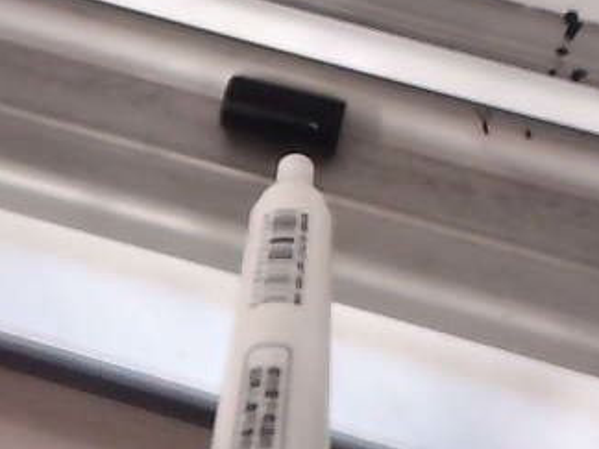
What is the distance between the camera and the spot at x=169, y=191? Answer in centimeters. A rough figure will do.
21 cm
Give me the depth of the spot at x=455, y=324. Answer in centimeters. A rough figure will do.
20 cm
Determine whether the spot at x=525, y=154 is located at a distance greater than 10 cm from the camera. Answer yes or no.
yes
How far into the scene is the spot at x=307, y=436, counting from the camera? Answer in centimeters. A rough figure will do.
10 cm
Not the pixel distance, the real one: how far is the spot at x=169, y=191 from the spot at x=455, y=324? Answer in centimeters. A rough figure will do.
8 cm
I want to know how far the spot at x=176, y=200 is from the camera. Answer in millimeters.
210 mm
